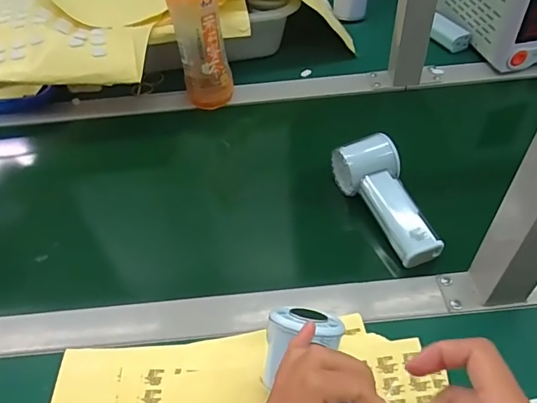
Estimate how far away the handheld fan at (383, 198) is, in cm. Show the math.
Opposite edges: (354, 141), (416, 266)
Real size ≈ 14.5 cm
Size in pixels = √((416 − 354)² + (266 − 141)²) = 140 px
Focal length ≈ 450 px
Depth = focal length × real size ÷ size in pixels = 450 × 14.5 ÷ 140 = 46.6 cm
